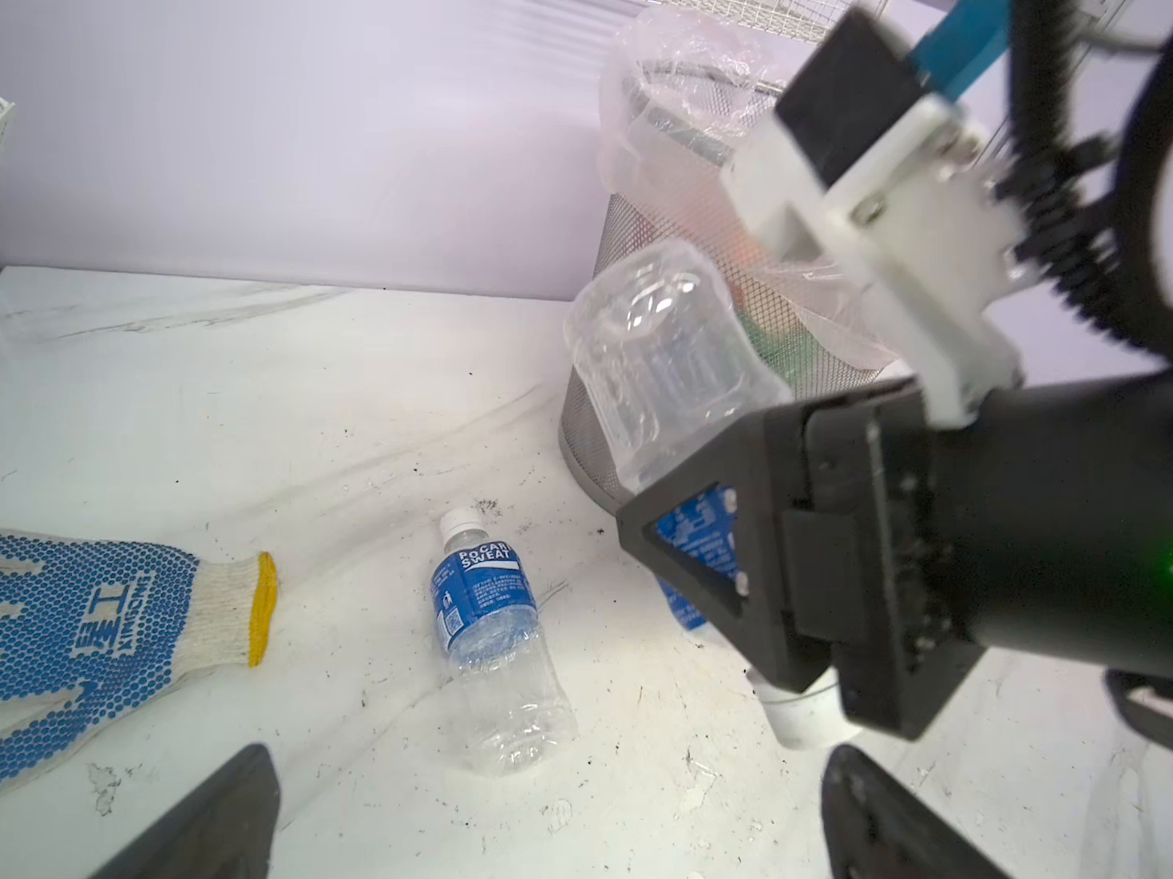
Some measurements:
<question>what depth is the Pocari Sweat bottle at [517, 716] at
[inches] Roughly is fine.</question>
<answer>Roughly 14 in</answer>
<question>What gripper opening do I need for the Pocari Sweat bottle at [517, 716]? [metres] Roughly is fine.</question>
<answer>Roughly 0.06 m</answer>
